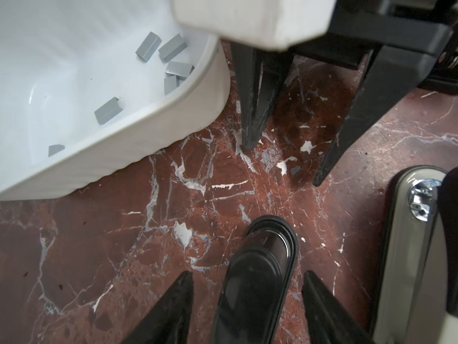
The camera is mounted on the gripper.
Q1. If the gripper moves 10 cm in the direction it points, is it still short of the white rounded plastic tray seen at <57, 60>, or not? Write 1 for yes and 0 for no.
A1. 1

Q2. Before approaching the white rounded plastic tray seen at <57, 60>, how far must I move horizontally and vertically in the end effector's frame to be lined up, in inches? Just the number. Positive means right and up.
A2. (-8.1, 3.7)

